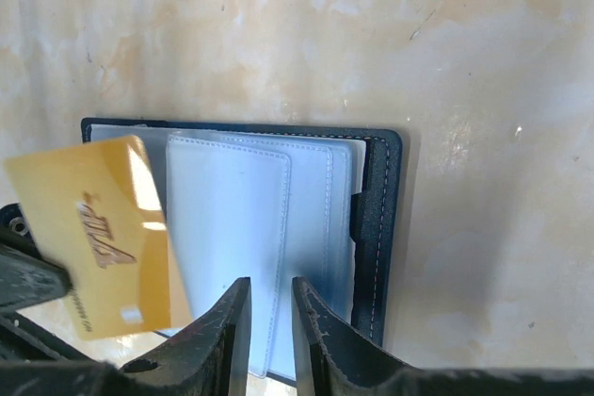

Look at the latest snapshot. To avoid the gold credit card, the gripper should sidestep right.
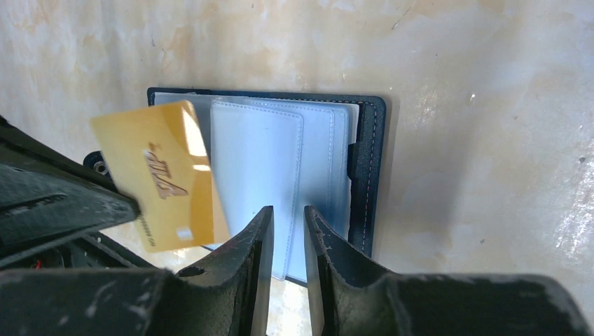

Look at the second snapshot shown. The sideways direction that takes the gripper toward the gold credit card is left.
